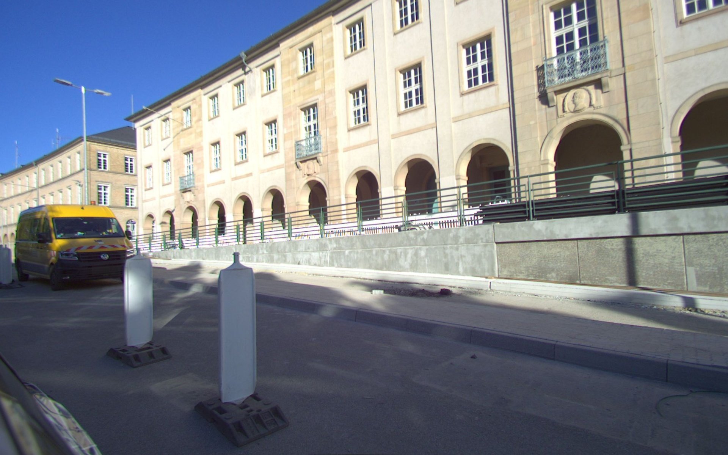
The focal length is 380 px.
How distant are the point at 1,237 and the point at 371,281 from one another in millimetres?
75015

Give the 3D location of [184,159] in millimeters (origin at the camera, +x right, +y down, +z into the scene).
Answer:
(-14588, -5471, 31824)

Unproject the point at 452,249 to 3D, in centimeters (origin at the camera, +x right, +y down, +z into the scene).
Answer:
(282, 68, 1131)

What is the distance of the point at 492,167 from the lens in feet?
62.1

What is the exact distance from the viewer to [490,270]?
10.6 m

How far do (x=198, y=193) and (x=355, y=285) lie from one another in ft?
75.6

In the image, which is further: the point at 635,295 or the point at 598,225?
the point at 598,225

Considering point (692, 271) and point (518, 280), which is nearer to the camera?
point (692, 271)

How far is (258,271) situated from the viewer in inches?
650

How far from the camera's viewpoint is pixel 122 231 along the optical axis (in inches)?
480

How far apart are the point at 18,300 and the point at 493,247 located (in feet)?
39.9

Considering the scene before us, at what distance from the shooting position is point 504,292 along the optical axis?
9.64m

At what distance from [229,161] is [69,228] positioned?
15498 millimetres

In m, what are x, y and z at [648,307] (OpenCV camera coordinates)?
(5.86, 1.59, 7.63)

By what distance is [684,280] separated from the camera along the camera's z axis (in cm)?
798

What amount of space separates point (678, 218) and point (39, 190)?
67997 mm

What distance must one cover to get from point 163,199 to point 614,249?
34.2 m

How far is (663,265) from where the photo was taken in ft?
26.9

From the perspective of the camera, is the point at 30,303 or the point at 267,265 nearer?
the point at 30,303

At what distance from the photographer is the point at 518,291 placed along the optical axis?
31.2ft

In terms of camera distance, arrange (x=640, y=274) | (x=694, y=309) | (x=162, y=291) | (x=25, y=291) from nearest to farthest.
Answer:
(x=694, y=309)
(x=640, y=274)
(x=162, y=291)
(x=25, y=291)

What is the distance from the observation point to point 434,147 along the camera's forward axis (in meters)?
17.5

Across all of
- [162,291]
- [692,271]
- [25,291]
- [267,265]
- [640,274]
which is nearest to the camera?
[692,271]
